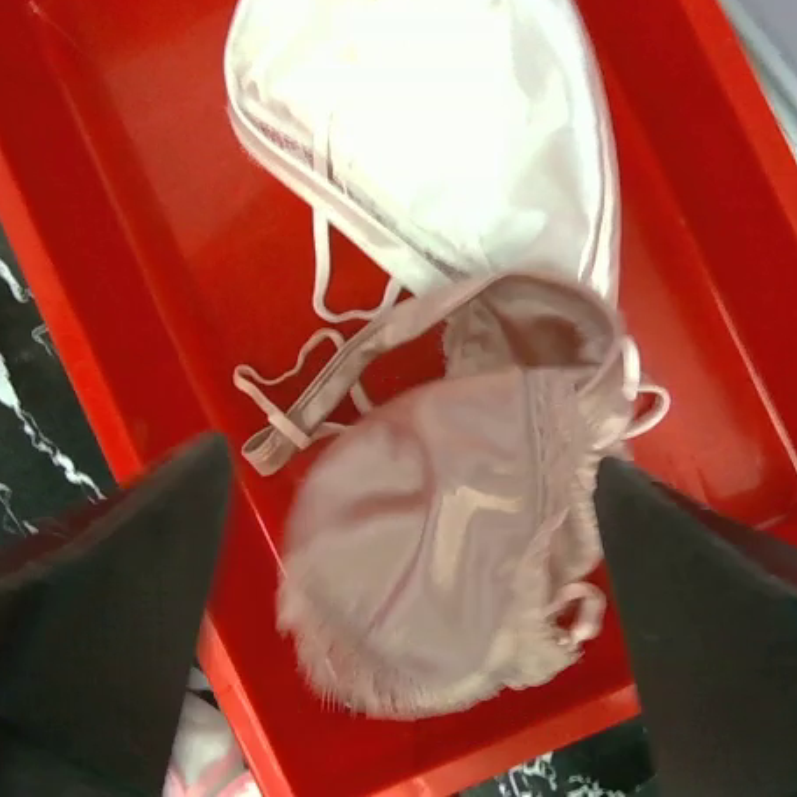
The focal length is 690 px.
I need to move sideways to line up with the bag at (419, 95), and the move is 0.004 m to the right.
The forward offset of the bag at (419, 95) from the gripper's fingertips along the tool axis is 0.206 m.
